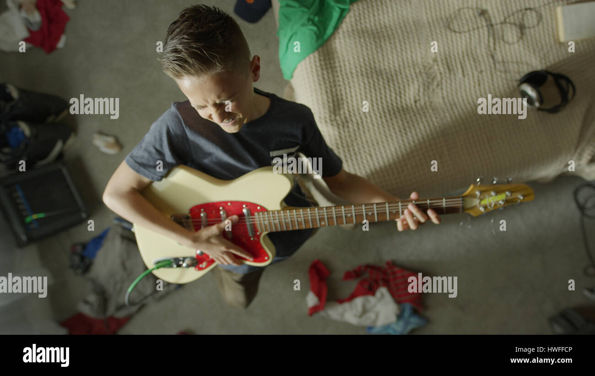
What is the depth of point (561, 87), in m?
1.19
